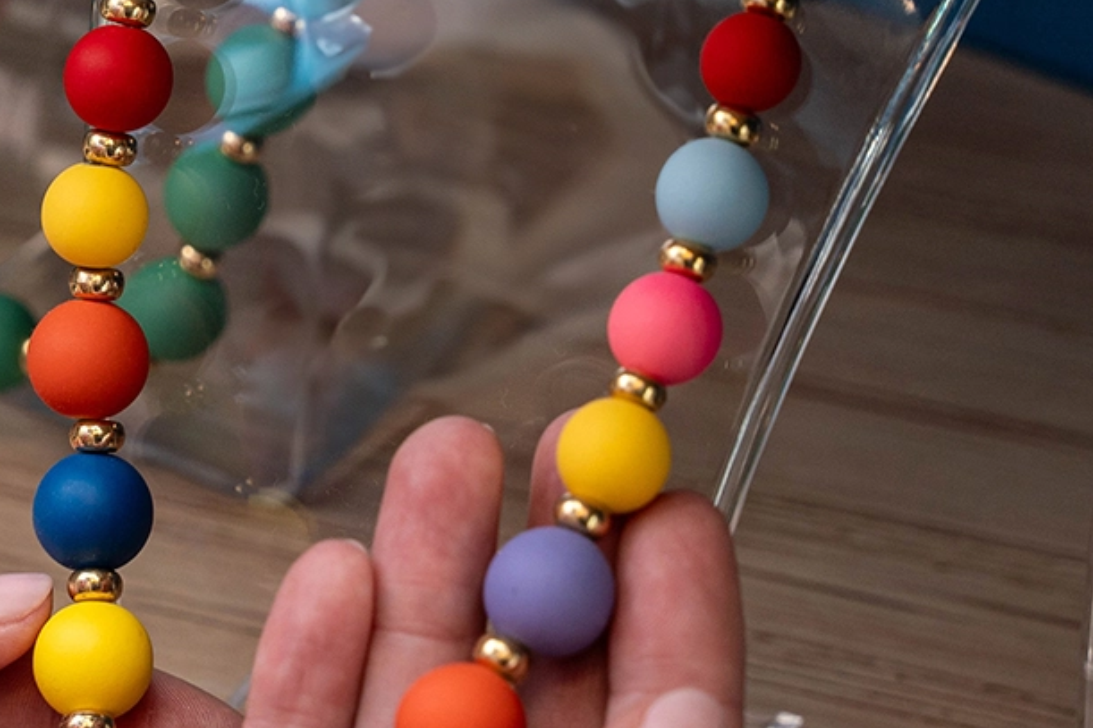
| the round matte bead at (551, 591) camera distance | 40.7 centimetres. |
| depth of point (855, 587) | 51.8 centimetres. |
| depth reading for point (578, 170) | 51.1 centimetres. |
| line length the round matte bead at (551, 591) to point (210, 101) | 11.3 centimetres. |
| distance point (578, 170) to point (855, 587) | 7.9 centimetres. |
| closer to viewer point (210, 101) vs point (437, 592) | Point (437, 592). |
